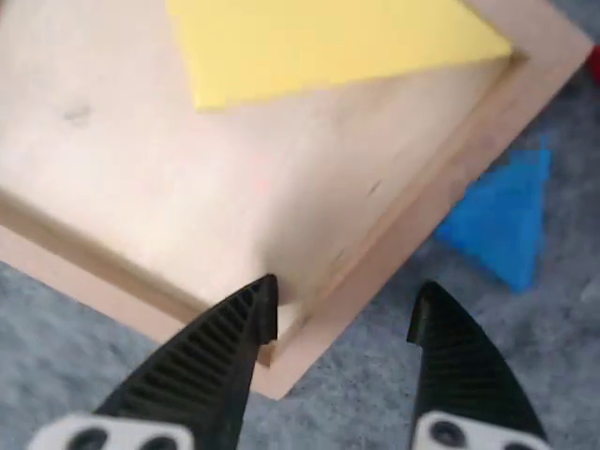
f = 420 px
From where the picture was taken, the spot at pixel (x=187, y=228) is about 116 mm away.
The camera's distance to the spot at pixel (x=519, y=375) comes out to 132 mm.
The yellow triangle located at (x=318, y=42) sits 95 mm from the camera.
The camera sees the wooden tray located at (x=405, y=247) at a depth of 110 mm.
